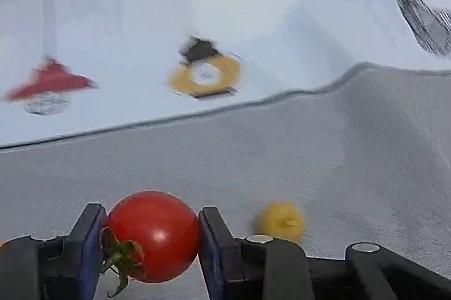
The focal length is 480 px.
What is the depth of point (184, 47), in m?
0.422
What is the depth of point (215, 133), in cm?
33.9
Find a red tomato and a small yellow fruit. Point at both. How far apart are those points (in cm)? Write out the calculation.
Red tomato: at (152, 235), depth ≈ 12.2 cm
Small yellow fruit: at (280, 220), depth ≈ 25.5 cm
Gap across the image ≈ 7.7 cm
Depth gap = 25.5 − 12.2 = 13.3 cm
Total distance = √(gap across the image² + depth gap²) = √(7.7² + 13.3²) = 15.4 cm
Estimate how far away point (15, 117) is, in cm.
38.4
